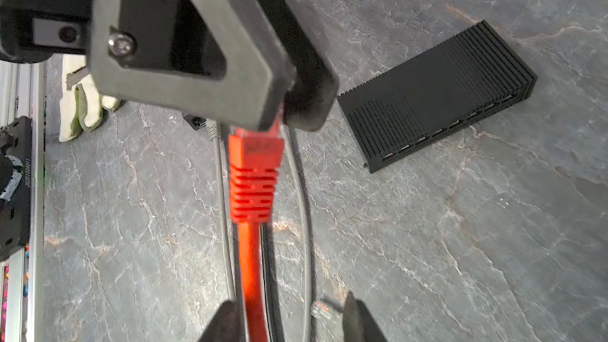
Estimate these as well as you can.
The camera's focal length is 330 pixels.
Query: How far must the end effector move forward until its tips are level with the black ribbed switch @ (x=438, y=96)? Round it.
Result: Projected onto the approach axis, the distance from the fingertips to the black ribbed switch @ (x=438, y=96) comes to 19cm.
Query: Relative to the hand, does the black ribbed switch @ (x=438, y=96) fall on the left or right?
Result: For alignment with the black ribbed switch @ (x=438, y=96), the direction of travel is right.
